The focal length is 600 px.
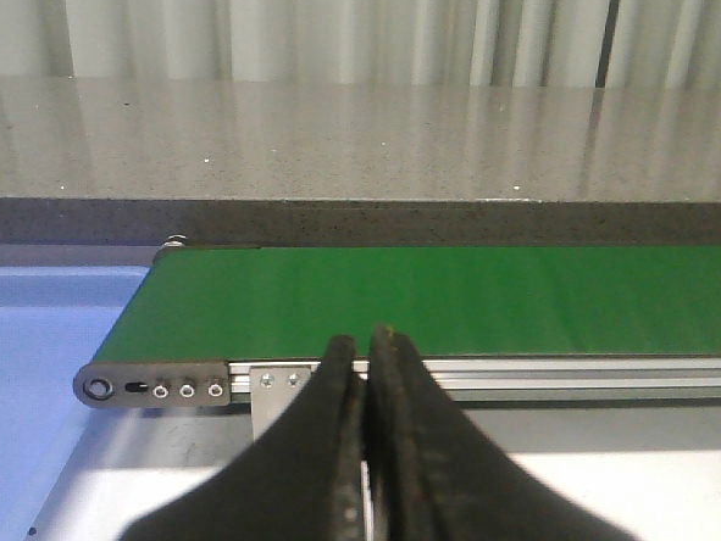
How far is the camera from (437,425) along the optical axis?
83mm

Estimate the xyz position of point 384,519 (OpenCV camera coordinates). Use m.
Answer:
(0.004, 0.037, 0.091)

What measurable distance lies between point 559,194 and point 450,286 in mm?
174

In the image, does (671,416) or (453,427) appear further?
(671,416)

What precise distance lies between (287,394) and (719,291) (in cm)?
30.0

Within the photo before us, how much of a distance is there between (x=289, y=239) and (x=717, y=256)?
343 millimetres

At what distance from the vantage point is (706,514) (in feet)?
1.091

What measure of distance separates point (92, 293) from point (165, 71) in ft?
2.255

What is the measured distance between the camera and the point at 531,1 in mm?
1055

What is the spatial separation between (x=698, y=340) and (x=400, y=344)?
1.022 feet

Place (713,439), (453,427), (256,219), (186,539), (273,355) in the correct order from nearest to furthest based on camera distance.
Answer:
1. (186,539)
2. (453,427)
3. (273,355)
4. (713,439)
5. (256,219)

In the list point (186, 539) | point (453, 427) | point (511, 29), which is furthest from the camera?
point (511, 29)

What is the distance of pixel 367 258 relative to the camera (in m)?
0.455

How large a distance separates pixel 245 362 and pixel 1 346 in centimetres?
24.6

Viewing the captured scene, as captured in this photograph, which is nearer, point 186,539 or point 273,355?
point 186,539

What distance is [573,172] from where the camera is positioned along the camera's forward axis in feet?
1.931

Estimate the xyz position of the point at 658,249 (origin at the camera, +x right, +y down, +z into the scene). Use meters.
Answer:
(0.236, -0.017, 0.473)

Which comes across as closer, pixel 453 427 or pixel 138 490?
pixel 453 427

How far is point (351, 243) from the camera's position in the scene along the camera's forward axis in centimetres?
52.4

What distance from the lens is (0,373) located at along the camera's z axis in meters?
0.437

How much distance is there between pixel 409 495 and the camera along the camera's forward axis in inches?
2.97

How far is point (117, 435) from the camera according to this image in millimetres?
382

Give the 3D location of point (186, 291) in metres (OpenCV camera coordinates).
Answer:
(-0.117, 0.014, 0.408)
